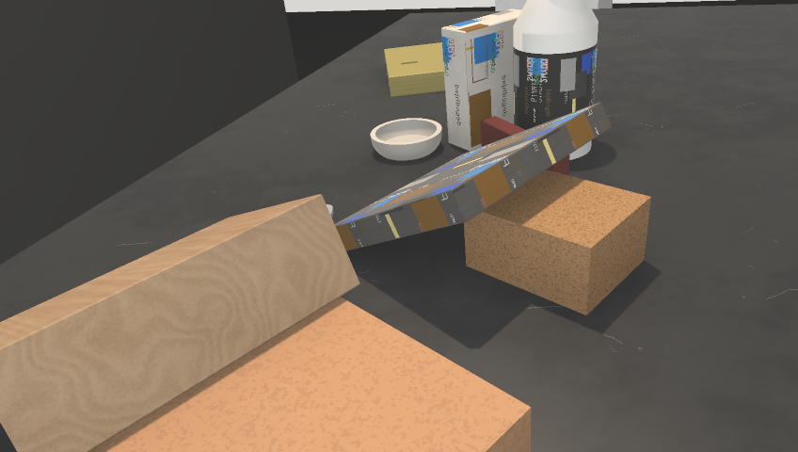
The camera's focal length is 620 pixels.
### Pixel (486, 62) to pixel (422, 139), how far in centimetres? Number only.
7.0

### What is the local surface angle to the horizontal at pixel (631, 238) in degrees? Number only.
90

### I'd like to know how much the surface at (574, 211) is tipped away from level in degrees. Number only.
0

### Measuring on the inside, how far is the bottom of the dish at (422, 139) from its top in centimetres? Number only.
1.1

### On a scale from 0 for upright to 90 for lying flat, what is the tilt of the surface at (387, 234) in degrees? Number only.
0

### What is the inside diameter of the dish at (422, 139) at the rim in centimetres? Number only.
4.6

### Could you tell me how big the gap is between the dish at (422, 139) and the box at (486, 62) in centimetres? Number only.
0.5

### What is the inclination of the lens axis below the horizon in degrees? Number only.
29

